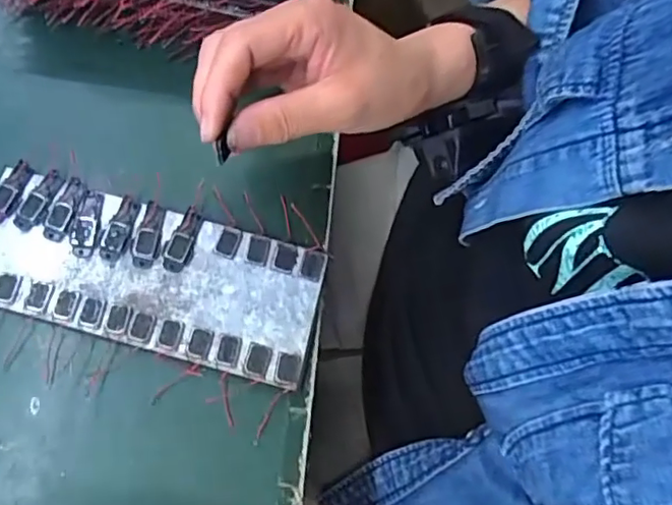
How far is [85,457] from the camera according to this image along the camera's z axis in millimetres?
300

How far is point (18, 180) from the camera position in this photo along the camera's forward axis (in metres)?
0.321

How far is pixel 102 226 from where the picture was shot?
325mm

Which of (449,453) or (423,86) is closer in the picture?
(423,86)

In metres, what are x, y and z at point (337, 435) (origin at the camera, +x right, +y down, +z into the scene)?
(-0.003, 0.149, 0.499)

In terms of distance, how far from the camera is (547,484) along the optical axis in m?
0.281

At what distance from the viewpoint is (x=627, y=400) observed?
239 millimetres

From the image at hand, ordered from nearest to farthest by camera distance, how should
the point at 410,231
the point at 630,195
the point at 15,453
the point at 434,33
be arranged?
the point at 630,195 → the point at 15,453 → the point at 434,33 → the point at 410,231

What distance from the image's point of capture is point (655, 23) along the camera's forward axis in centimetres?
24.9

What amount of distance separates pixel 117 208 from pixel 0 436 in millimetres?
139

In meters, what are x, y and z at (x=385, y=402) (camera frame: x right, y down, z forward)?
(0.035, 0.118, 0.488)

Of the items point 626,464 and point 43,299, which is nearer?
point 626,464

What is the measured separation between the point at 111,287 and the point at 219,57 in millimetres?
149

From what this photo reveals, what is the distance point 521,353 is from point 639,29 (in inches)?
5.83

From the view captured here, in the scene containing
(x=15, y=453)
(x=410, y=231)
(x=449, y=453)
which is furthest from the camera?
(x=410, y=231)

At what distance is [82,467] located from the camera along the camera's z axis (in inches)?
11.75

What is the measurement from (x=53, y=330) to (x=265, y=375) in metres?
0.122

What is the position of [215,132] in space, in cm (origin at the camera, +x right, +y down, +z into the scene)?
(-5.4, -5.3, 25.2)

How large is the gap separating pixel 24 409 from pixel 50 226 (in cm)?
10.2

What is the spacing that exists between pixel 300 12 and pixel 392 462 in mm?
324

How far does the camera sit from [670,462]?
0.218 m

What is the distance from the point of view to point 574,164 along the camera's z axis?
279 millimetres

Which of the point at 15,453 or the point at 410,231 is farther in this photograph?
the point at 410,231
